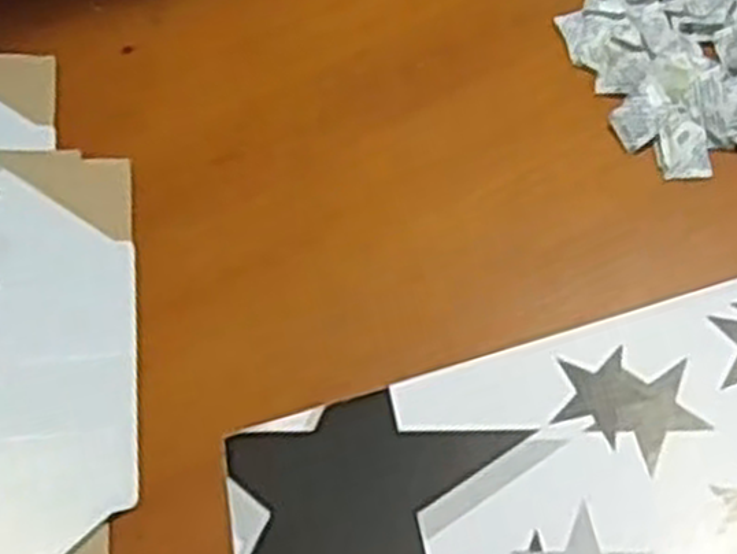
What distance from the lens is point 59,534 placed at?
0.592 m

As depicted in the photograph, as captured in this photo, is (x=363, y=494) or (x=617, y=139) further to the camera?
(x=617, y=139)

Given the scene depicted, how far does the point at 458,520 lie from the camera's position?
1.494 feet

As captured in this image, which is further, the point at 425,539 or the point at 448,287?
the point at 448,287

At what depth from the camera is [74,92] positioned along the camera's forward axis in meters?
0.720

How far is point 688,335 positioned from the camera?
47.2 cm

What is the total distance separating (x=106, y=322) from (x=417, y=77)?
23.7 cm

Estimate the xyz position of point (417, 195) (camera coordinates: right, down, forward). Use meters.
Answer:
(0.030, -0.050, 0.653)

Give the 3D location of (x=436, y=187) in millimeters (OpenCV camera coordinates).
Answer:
(42, -55, 652)

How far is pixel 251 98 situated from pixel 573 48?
21.3cm

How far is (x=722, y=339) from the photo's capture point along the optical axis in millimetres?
467

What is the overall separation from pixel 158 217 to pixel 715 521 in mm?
383

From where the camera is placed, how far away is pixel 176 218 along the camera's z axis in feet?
2.192

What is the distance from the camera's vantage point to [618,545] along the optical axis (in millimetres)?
436

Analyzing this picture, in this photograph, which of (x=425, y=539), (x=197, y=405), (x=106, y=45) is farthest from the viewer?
(x=106, y=45)

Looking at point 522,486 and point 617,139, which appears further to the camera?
point 617,139

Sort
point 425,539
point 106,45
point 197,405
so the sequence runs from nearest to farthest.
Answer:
point 425,539 → point 197,405 → point 106,45

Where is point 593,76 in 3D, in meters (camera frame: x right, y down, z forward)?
(0.143, -0.127, 0.655)

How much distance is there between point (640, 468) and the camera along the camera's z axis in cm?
44.9

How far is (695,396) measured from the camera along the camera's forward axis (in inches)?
18.05

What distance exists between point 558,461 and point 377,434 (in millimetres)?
80

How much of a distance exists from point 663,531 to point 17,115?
1.588 ft

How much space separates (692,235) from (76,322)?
1.161 feet
